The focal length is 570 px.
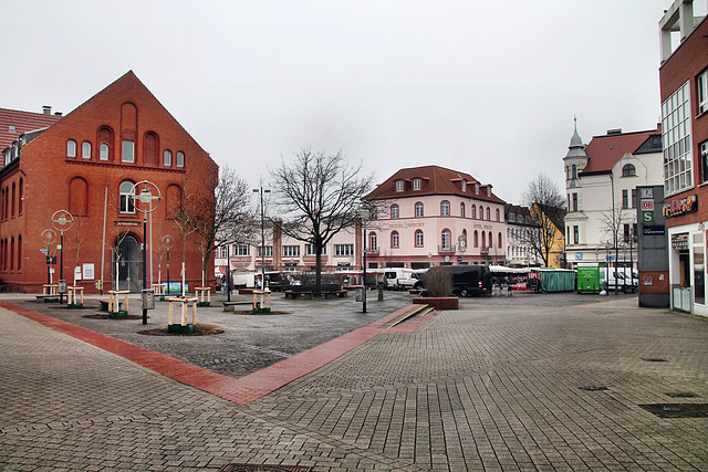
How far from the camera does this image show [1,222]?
51.3 metres

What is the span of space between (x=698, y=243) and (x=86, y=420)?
21.8 metres

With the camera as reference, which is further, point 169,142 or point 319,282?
point 169,142

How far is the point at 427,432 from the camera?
6609 millimetres

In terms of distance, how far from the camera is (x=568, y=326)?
59.6 ft

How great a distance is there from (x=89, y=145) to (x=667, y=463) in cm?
4697

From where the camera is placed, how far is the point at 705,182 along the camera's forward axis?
2058 cm

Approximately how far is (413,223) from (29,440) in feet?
242

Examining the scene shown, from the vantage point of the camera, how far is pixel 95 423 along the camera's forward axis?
21.5ft

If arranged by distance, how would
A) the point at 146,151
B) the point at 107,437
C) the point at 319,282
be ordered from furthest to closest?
the point at 146,151
the point at 319,282
the point at 107,437

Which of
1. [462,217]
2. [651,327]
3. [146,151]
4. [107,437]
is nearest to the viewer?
[107,437]

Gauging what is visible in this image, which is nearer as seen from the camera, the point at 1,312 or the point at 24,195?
the point at 1,312

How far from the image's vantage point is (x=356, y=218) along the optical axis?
4256 cm

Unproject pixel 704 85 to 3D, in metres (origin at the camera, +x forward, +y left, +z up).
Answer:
(20.53, -12.65, 5.44)

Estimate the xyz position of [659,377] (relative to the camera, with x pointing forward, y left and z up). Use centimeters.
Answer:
(949, -511, -237)

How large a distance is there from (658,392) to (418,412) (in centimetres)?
369

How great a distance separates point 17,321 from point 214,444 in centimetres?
1472

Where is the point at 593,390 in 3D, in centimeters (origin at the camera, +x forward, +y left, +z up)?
(860, -363, -235)

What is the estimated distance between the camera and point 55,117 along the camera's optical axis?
63594mm

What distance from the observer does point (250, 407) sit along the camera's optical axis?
303 inches

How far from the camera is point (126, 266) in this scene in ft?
158

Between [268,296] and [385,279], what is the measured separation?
38.2m

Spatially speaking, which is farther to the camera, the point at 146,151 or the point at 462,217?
the point at 462,217
